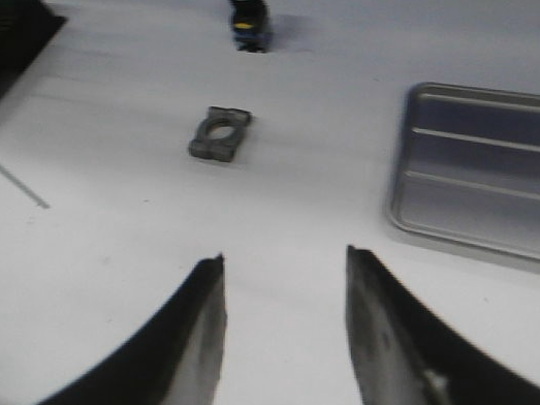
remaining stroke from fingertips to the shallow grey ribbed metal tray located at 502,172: 25.6 centimetres.
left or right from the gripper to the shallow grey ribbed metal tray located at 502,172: Right.
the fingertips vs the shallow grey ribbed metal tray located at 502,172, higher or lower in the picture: Lower.
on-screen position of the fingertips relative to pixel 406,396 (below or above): Above.
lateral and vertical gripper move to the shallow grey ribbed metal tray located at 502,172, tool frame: Right: 16.4 centimetres, then down: 7.7 centimetres.
